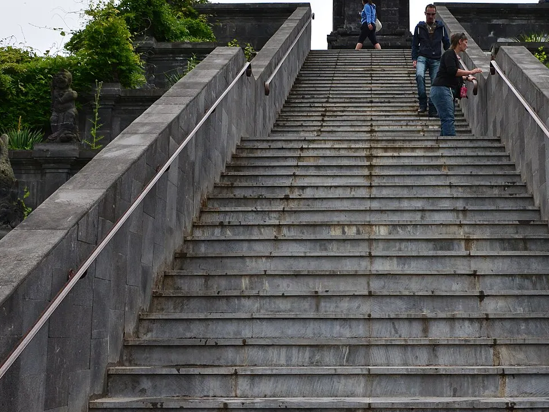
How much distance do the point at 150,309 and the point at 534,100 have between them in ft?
14.6

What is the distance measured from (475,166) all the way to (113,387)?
5077mm

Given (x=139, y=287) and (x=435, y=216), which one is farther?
(x=435, y=216)

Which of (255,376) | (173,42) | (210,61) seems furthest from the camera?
(173,42)

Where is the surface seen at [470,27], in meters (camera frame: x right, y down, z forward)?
(5.25, -4.80, 21.34)

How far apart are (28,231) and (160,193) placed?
1.88 metres

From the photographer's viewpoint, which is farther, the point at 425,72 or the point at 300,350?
the point at 425,72

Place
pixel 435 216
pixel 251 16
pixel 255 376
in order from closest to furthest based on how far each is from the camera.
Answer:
pixel 255 376
pixel 435 216
pixel 251 16

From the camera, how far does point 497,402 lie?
501cm

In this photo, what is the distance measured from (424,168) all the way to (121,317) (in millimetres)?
4366

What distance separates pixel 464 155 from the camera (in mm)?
9547

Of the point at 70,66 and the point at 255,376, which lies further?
the point at 70,66

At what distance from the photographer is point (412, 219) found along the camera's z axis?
783 centimetres

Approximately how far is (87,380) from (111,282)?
71 cm

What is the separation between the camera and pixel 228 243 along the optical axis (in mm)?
7530

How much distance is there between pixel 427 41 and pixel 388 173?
11.3 ft

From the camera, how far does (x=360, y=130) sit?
11102 millimetres

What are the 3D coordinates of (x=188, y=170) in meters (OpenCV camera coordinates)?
(-0.78, -0.33, 7.70)

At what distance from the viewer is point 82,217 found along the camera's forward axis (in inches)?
208

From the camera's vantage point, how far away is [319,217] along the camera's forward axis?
26.1 ft

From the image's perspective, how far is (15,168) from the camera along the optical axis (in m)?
11.3

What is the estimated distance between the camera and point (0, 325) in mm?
4291

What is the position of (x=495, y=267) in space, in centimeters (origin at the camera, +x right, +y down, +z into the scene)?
(187, 52, 679)
